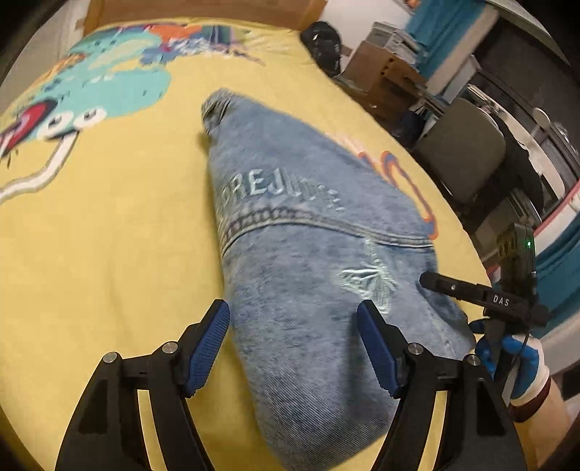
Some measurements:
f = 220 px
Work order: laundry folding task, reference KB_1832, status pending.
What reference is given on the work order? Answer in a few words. Reference KB_1832
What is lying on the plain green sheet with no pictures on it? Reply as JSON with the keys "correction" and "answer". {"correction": "The sheet is yellow and has cartoon pictures on it.", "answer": "a folded blue denim garment"}
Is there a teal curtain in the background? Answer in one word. Yes
What's the z-distance of the grey chair near 468,145 from the camera? Answer in a sentence. Seen from the camera, the grey chair near 468,145 lies at a depth of 0.733 metres.
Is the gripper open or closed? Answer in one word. Open
